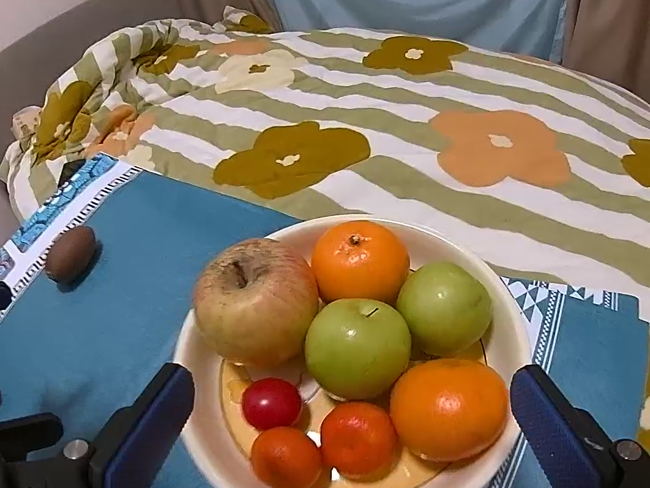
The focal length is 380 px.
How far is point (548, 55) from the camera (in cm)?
109.8
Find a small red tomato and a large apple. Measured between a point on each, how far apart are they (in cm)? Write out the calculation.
Small red tomato: pixel (272, 403), depth ≈ 18.3 cm
Large apple: pixel (255, 298), depth ≈ 18.1 cm
Offset in the image plane ≈ 5.6 cm
Depth offset = 18.3 - 18.1 = 0.2 cm
Straight-line distance = √(offset in the image plane² + depth offset²) = √(5.6² + 0.2²) = 5.6 cm
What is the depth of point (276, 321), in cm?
18.1
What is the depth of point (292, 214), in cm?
56.9
